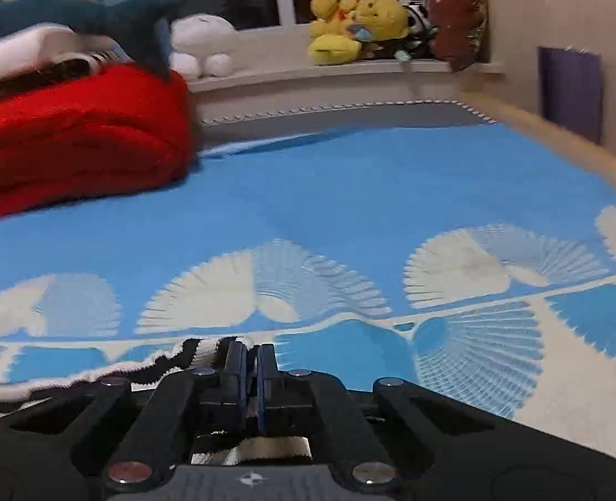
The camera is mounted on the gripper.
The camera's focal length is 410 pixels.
Along the camera's depth axis, how much farther is the spot at [564, 400] than the spot at [298, 383]? Reply in plain English.

Approximately 16.9 cm.

Along the camera's depth axis, how much farther is the spot at [104, 164] than the spot at [540, 283]? Reply in plain English.

Approximately 33.0 cm.

Along the camera's depth axis, how much farther is the spot at [350, 98] than the spot at [35, 113]? Reply in plain English.

Approximately 56.7 cm.

